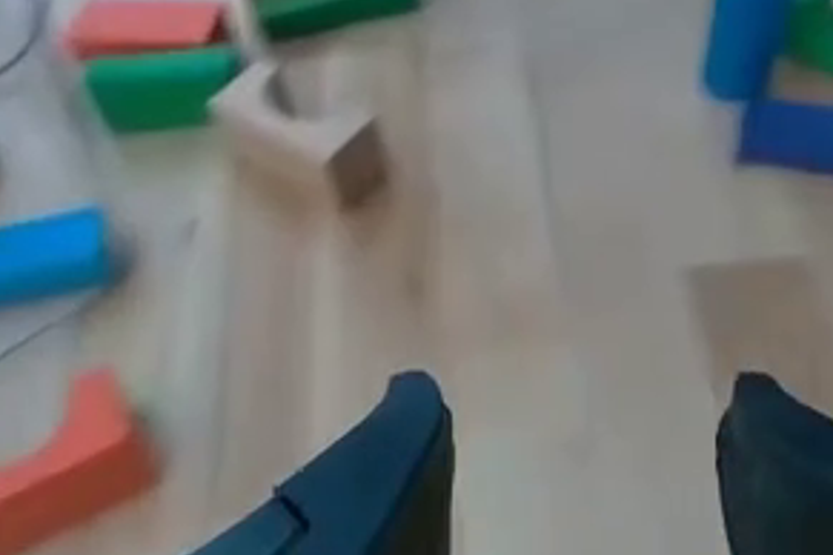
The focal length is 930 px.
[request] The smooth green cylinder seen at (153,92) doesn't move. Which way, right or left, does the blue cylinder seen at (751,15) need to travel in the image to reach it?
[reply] left
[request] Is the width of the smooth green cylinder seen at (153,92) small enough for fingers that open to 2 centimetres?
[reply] No
